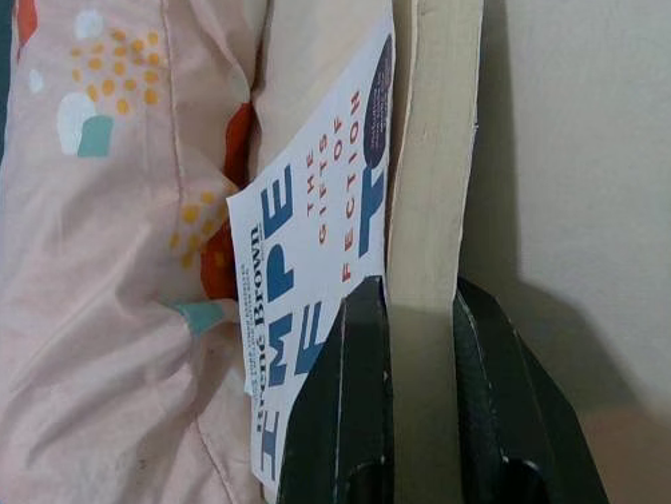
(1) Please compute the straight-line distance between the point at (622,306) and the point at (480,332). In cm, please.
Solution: 2.5 centimetres
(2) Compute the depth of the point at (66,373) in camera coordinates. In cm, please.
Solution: 26.9 centimetres
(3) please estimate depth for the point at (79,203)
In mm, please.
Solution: 280 millimetres
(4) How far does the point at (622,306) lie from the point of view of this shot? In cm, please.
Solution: 8.6 centimetres
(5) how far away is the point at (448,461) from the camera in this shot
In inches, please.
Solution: 3.3 inches
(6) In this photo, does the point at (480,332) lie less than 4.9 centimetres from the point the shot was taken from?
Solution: nope
